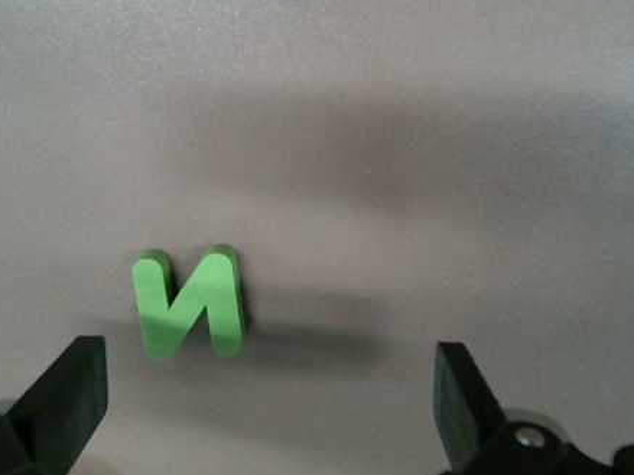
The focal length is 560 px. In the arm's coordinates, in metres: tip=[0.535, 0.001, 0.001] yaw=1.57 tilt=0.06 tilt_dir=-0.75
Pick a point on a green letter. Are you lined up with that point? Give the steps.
Green letter: at (210, 290)
Going straight down, the gripper lands at: (274, 353)
Gap right in the image ≈ -0.018 m
Gap up in the image ≈ 0.023 m
Image right, in the arm's axes = (cos(yaw), sin(yaw)) = (cos(1.57), sin(1.57)) = (0.001, 1.000)
Image up, in the arm's axes = (-sin(yaw), cos(yaw)) = (-1.000, 0.001)
Move = gap right * image right + gap up * image up = -0.018 * (0.001, 1.000) + 0.023 * (-1.000, 0.001) = (-0.023, -0.018) m
Goal = tip + move = (0.535, 0.001) + (-0.023, -0.018) = (0.512, -0.017) m
Length of the move = sqrt((-0.023)^2 + (-0.018)^2) = 0.029 m
Lined up (within 0.02 m)? 0.029 >= 0.02, so no
